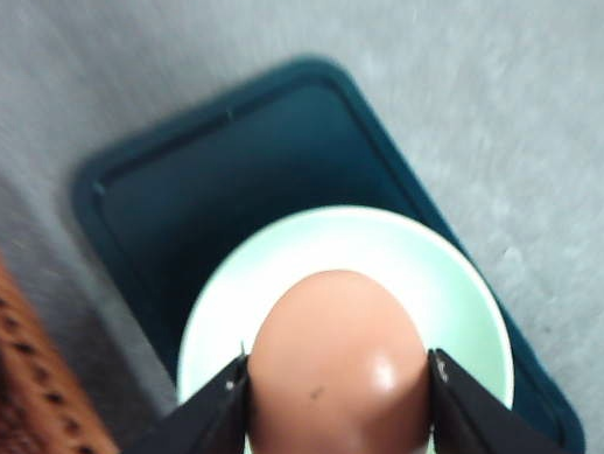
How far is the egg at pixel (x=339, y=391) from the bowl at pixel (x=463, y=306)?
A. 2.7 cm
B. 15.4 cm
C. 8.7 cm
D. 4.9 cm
B.
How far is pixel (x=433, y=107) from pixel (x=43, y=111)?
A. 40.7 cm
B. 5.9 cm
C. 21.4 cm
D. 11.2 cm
C.
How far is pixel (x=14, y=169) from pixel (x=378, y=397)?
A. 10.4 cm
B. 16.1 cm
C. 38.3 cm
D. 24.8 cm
D.
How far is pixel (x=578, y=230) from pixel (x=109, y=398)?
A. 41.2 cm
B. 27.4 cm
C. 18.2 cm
B.
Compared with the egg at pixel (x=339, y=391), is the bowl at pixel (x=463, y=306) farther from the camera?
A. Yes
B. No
A.
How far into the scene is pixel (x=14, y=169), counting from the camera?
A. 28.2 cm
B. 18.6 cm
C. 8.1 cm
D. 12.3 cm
A.
